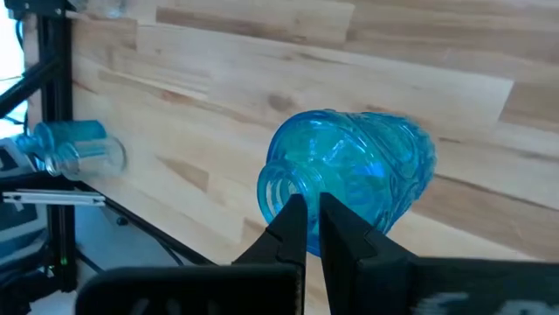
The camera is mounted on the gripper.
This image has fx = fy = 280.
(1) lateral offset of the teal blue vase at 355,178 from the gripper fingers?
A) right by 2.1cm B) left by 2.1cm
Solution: A) right by 2.1cm
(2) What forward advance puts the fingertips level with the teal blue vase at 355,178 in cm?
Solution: 2.0cm
